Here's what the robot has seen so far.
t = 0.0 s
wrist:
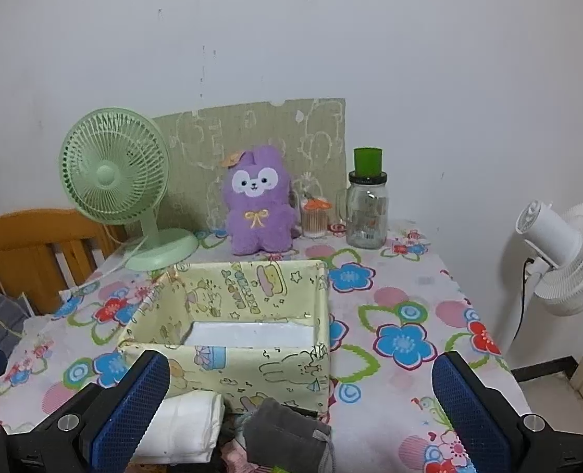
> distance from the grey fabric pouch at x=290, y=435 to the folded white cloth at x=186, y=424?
Straight line: 8.5 cm.
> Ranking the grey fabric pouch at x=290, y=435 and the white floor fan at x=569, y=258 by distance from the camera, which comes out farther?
The more distant is the white floor fan.
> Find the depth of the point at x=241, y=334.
38.7 cm.
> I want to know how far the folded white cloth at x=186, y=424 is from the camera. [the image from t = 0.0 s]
About 21.1 cm.
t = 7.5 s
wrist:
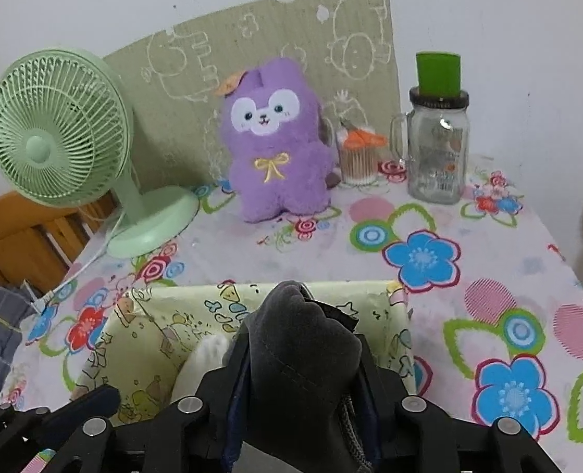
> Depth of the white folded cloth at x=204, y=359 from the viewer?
23.8 cm from the camera.
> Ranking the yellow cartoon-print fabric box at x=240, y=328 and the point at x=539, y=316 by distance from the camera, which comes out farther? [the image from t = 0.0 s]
The point at x=539, y=316.
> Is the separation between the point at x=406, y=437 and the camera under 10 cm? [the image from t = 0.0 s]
no
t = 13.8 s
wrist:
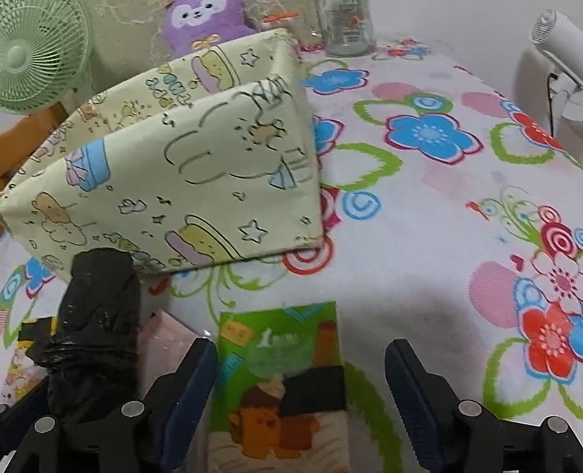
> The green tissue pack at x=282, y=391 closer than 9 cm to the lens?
no
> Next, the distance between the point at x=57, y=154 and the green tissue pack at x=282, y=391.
Around 23.5 cm.
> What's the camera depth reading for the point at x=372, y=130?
It's roughly 25.3 cm from the lens.
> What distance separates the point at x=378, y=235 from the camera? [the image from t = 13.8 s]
About 17.6 cm from the camera.
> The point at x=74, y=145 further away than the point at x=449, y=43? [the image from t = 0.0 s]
no
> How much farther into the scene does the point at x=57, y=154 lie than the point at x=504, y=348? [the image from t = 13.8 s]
Roughly 8.3 cm.
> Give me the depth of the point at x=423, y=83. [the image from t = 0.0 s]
About 59.0 cm.
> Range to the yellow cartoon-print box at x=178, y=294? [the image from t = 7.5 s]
Its depth is about 20.3 cm.
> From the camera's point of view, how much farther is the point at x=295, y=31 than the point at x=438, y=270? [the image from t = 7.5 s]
Looks like 9.1 cm.
